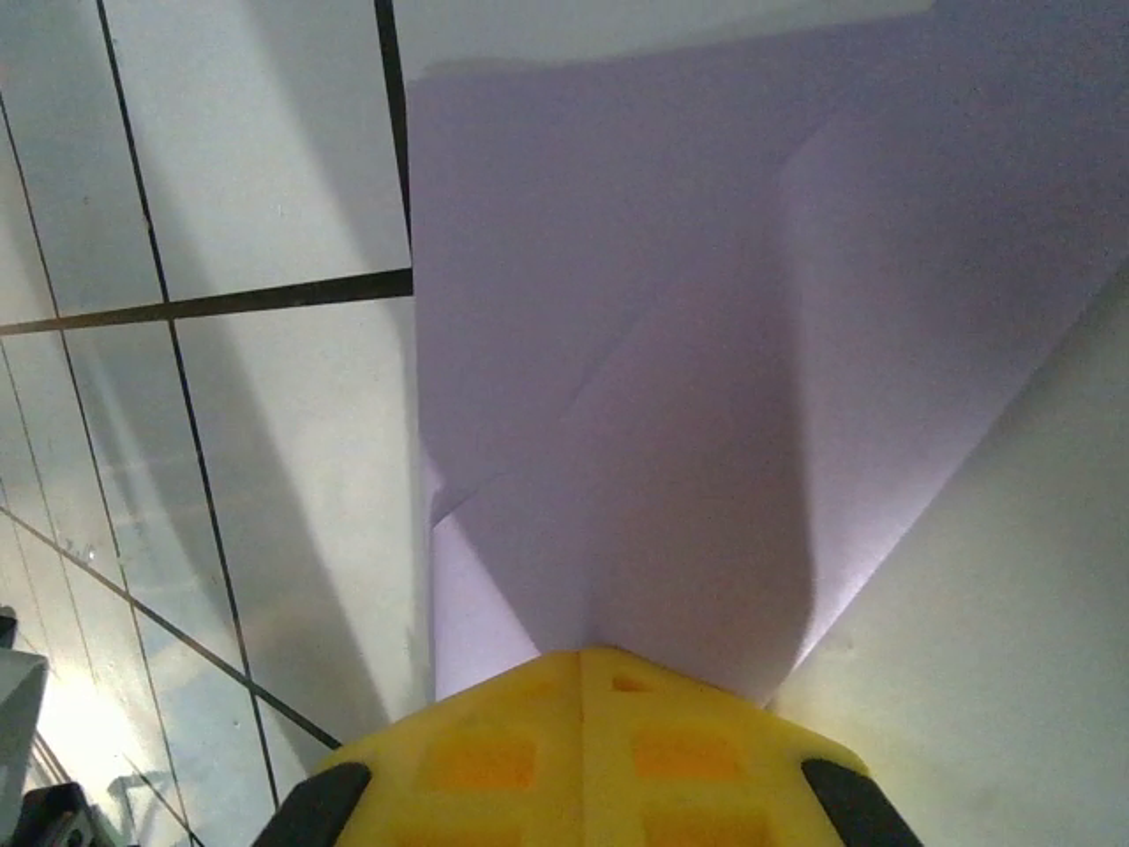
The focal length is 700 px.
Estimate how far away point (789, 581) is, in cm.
7.2
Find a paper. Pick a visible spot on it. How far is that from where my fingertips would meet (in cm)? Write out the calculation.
Where the fingertips would meet: at (579, 688), depth ~ 9.3 cm
Paper: at (738, 286), depth ~ 6.8 cm
Forward = object depth - fingertip depth = 6.8 - 9.3 = -2.5 cm
Right of the fingertips ~ 1.5 cm
Down from the fingertips ~ -4.8 cm
Total distance = sqrt(forward**2 + right**2 + down**2) = sqrt((-2.5)**2 + 1.5**2 + (-4.8)**2) = 5.6 cm
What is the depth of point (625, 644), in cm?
8.9
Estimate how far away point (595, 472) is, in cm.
8.5
